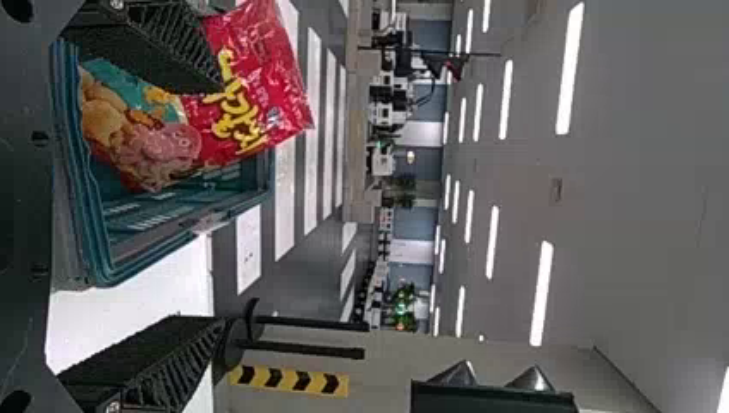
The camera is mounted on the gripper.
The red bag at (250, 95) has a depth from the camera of 0.39 m.
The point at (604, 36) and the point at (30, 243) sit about 4.02 m from each other.
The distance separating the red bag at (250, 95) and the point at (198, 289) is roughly 0.38 m.
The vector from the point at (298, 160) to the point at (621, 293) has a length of 2.98 m.
